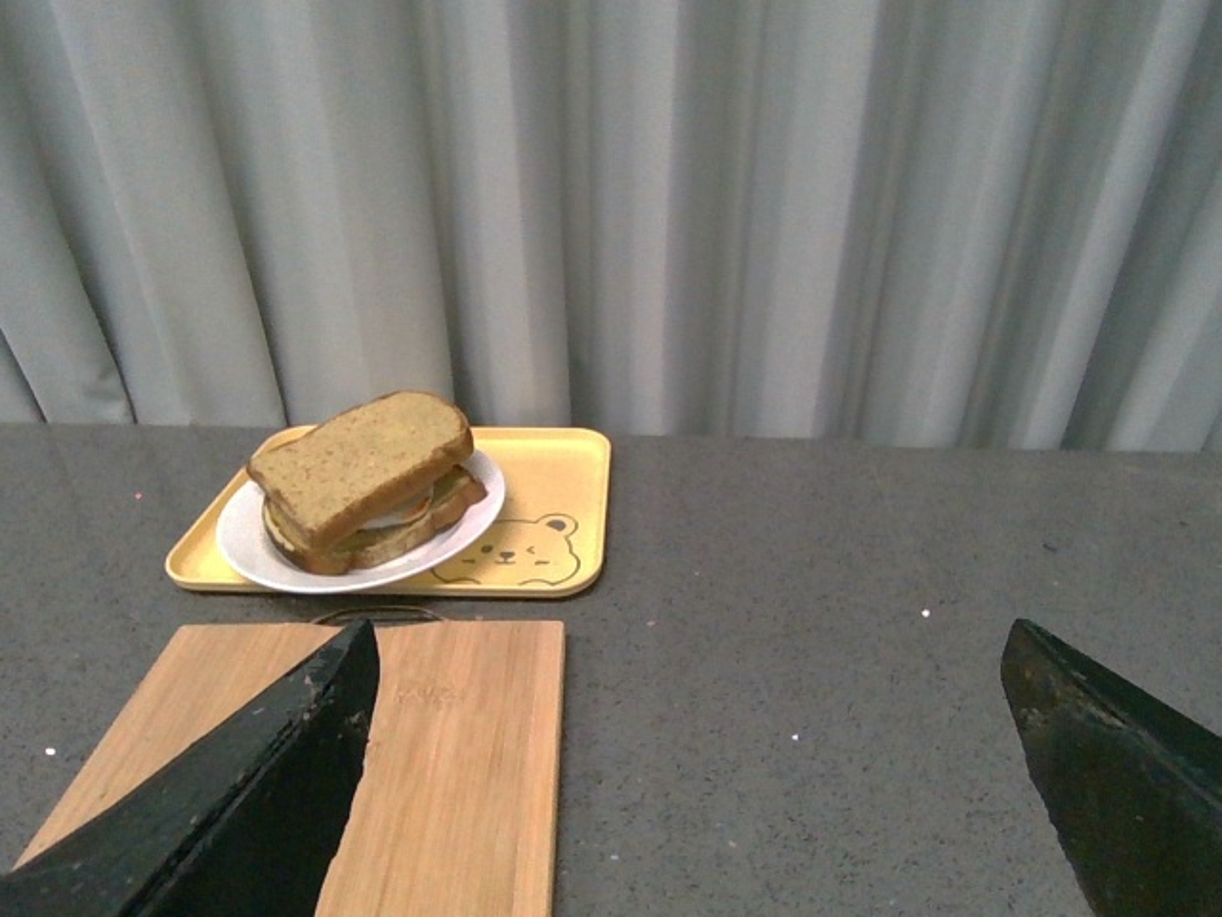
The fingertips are 26.9 centimetres off the work surface.
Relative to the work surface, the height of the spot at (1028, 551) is 0.0 centimetres.
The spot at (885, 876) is 0.0 centimetres above the work surface.
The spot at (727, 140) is 26.0 centimetres above the work surface.
